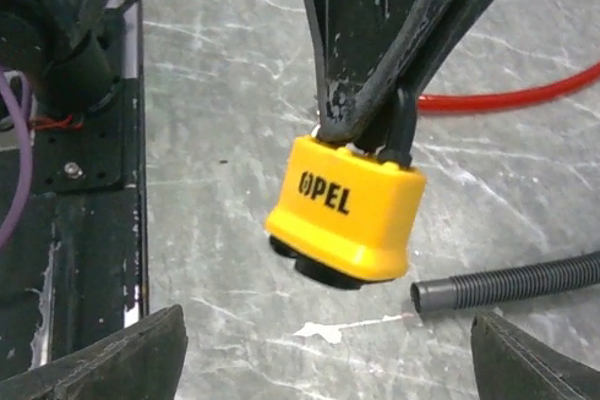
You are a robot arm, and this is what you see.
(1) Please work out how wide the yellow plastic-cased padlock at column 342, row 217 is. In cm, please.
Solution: 4.5 centimeters.
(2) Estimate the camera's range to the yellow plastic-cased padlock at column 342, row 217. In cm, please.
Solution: 16.2 centimeters.
